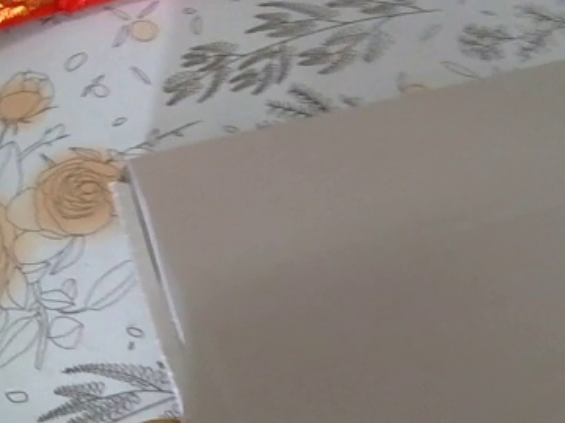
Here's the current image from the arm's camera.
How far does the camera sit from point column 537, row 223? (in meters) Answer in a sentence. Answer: The camera is separated from point column 537, row 223 by 0.185m.
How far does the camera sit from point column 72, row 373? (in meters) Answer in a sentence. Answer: The camera is separated from point column 72, row 373 by 0.166m.
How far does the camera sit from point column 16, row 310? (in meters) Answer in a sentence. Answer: The camera is separated from point column 16, row 310 by 0.171m.
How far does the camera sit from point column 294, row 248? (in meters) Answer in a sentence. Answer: The camera is separated from point column 294, row 248 by 0.172m.
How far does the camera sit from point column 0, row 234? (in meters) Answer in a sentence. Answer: The camera is separated from point column 0, row 234 by 0.179m.
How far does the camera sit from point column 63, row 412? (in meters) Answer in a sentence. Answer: The camera is separated from point column 63, row 412 by 0.162m.
